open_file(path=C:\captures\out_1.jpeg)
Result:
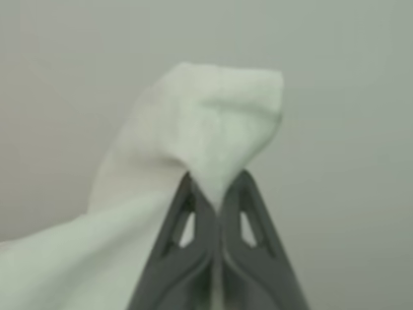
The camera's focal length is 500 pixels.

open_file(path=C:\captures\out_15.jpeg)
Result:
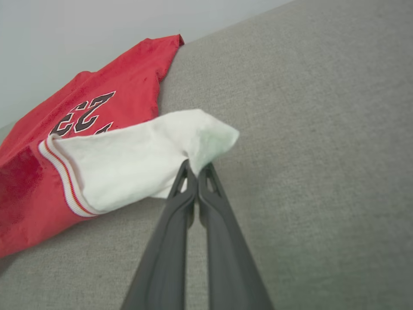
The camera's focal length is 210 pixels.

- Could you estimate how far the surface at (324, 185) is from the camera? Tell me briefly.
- Estimated at 5.7 inches.
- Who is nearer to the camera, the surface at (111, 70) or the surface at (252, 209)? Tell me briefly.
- the surface at (252, 209)
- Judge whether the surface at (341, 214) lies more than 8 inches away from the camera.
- no
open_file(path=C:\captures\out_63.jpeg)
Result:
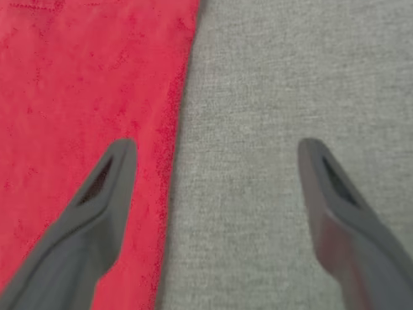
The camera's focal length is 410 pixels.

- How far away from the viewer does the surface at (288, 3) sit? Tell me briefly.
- It's 7.7 inches away.
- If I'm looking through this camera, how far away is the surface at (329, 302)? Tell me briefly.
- 5.4 inches.
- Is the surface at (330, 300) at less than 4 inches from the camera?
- no
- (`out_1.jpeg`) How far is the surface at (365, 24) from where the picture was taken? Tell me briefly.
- Estimated at 9.1 inches.
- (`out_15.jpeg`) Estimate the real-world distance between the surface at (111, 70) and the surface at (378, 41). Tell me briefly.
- Straight line: 14.8 inches.
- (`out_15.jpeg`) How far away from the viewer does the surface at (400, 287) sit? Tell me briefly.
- 4.3 inches or so.
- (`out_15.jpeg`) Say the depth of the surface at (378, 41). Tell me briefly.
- It's about 7.9 inches away.
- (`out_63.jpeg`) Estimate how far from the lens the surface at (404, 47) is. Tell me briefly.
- The depth is 6.6 inches.
